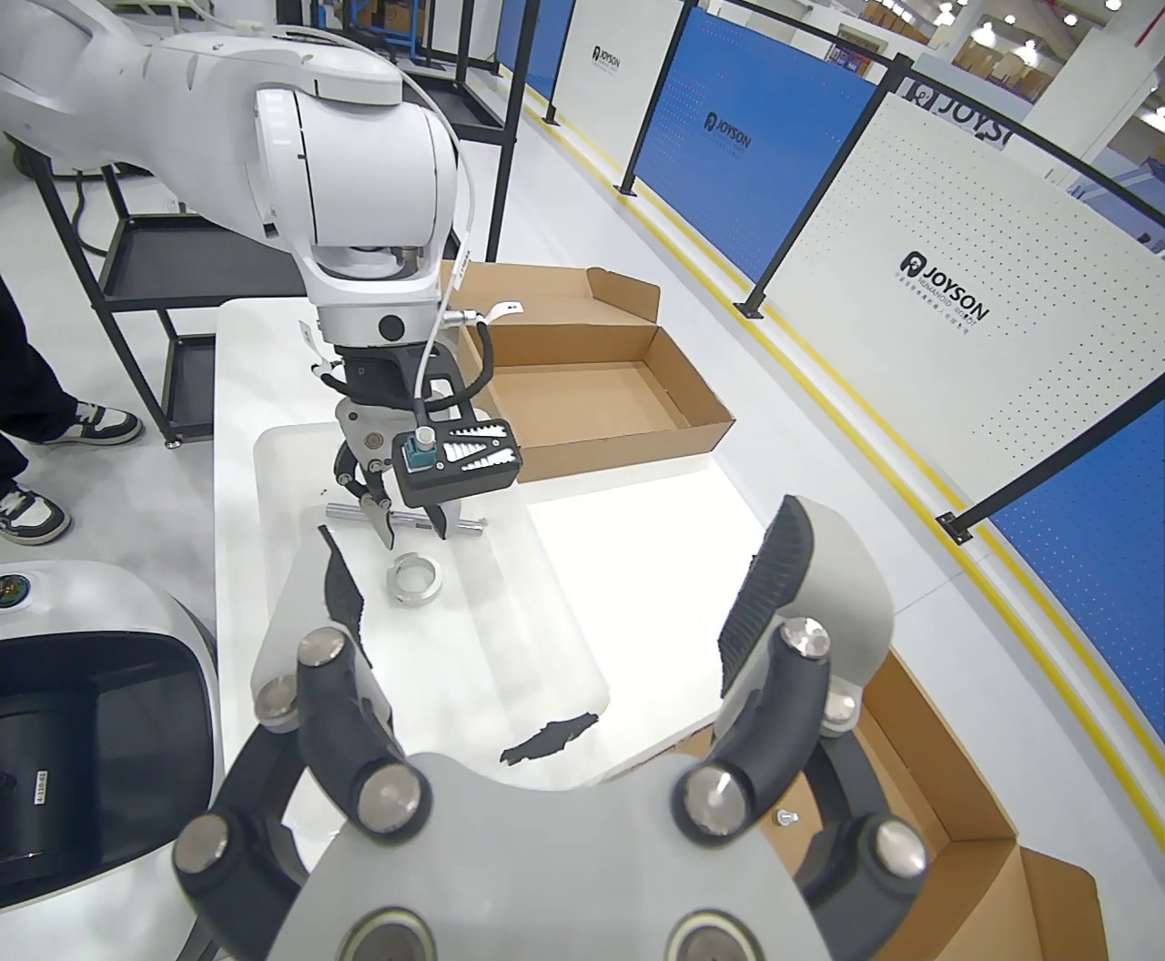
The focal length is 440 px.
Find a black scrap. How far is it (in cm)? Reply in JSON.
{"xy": [551, 736], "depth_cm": 28.7}
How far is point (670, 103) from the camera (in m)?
2.628
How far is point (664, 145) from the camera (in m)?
2.751
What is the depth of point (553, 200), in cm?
265.0
